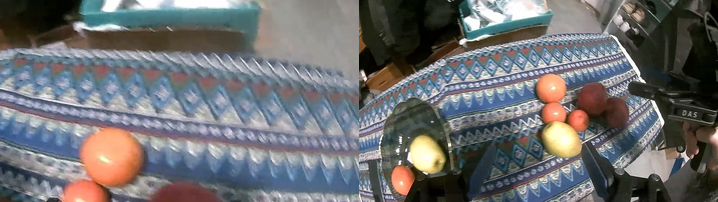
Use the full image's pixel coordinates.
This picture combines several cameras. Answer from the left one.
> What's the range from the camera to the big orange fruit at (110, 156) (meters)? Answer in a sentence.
In camera coordinates, the big orange fruit at (110, 156) has a depth of 0.26 meters.
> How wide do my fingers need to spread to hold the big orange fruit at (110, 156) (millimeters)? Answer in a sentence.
From the image, the width of the big orange fruit at (110, 156) is estimated at 63 millimeters.
